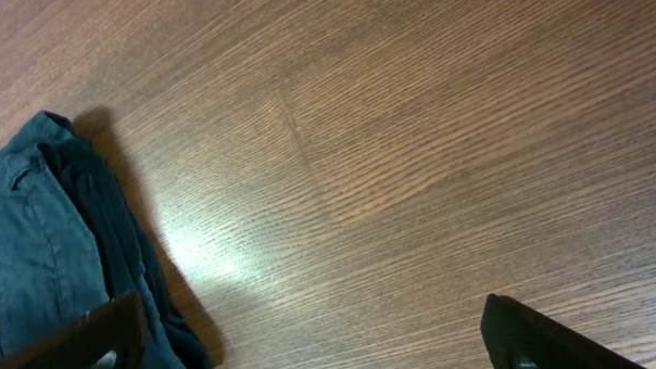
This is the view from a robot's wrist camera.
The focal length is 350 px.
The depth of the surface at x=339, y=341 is two hundred sixteen millimetres.
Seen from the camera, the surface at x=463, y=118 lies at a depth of one hundred ninety-eight millimetres.
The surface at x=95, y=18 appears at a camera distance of two hundred eighty-three millimetres.
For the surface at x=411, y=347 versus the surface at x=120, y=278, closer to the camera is the surface at x=411, y=347.
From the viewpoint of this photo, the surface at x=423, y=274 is two hundred three millimetres away.
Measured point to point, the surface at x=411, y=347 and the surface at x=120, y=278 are one hundred ninety-eight millimetres apart.
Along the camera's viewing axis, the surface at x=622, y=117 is one hundred seventy-seven millimetres out.
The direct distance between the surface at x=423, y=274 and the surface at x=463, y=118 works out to ninety-one millimetres.
